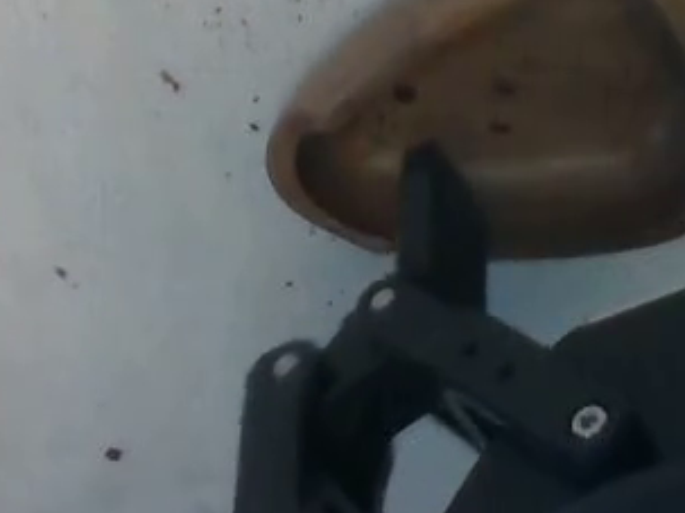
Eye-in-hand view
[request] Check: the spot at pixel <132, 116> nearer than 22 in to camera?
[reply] yes
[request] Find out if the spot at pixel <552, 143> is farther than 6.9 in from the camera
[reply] yes
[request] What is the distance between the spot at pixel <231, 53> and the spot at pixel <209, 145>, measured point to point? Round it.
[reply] 1 in
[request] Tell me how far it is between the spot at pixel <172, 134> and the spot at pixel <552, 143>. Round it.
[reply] 3 in
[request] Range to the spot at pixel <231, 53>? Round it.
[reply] 12 in
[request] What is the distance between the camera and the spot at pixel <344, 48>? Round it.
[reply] 11 in
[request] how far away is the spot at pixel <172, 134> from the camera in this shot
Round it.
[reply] 12 in
